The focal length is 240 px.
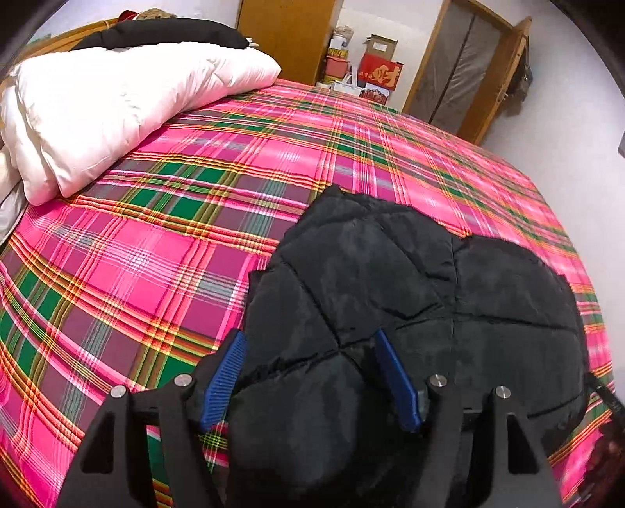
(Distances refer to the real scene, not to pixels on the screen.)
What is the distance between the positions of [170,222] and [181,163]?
139 millimetres

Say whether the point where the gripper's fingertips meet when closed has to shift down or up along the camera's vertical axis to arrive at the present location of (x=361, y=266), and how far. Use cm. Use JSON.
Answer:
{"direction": "up", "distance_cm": 3.6}

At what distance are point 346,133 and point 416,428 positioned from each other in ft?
1.989

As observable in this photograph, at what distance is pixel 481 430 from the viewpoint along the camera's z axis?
51mm

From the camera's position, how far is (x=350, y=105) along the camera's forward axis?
729 millimetres

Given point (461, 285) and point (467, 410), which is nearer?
point (467, 410)

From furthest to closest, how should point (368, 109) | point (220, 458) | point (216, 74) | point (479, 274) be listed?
point (368, 109) > point (216, 74) > point (479, 274) > point (220, 458)

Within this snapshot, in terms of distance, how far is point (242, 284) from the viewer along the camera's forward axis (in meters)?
0.230

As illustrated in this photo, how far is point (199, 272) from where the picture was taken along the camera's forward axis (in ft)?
0.743

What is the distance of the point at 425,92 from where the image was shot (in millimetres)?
1985

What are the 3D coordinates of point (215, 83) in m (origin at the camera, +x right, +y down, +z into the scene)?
(-0.246, -0.487, 0.461)

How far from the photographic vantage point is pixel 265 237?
270 mm

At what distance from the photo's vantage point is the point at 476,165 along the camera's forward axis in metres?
0.657

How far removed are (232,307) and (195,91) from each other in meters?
0.542

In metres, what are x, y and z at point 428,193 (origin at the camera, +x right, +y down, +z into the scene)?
(0.236, -0.148, 0.416)

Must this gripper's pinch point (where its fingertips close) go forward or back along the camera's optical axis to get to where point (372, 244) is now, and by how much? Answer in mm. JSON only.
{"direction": "forward", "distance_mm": 30}

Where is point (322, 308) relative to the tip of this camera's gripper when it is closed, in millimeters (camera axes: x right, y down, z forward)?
(8, -12, 7)

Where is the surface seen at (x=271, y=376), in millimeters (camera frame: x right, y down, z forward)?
(-19, 56, 115)

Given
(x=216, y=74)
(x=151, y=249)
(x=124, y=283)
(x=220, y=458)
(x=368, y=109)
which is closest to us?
(x=220, y=458)

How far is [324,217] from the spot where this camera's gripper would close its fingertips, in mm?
88

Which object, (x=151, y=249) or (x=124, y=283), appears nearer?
(x=124, y=283)

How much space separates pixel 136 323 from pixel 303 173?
30.9cm

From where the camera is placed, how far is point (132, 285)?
19.6 centimetres

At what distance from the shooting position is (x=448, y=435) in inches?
1.78

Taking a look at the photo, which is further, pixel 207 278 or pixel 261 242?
pixel 261 242

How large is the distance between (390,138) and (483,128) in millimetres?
1746

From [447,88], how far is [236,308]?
3181mm
